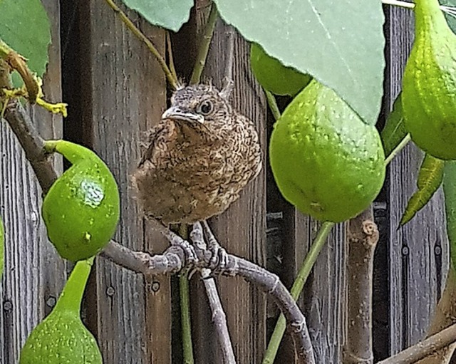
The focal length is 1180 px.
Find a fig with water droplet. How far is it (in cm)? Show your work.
Pixel: (326, 157)
Edges: (301, 92), (349, 218)
Apparent size = sqrt((349 - 301)^2 + (218 - 92)^2) = 135 px
Actual size ≈ 5.8 cm
Depth = focal length * actual size / apparent size = 1180 * 5.8 / 135 = 50.7 cm
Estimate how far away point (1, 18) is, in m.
0.56
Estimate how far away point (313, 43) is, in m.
0.43
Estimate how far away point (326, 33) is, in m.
0.43
